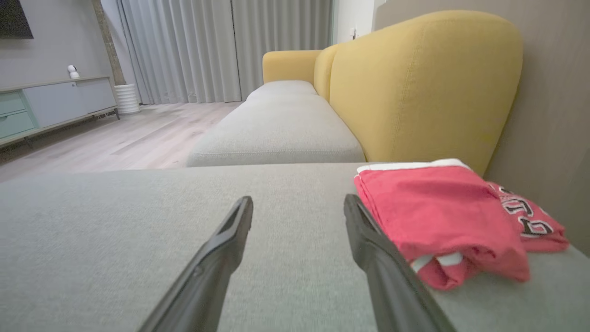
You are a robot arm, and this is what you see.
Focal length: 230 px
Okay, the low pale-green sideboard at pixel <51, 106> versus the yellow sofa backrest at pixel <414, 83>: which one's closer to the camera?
the yellow sofa backrest

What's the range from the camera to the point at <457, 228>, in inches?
approx. 8.1in

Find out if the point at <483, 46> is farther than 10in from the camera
yep

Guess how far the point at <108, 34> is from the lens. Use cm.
approx. 274.9cm

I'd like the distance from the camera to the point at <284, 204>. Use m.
approx. 0.326m

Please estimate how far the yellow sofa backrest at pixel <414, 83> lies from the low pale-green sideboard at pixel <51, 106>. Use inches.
approx. 112.7in

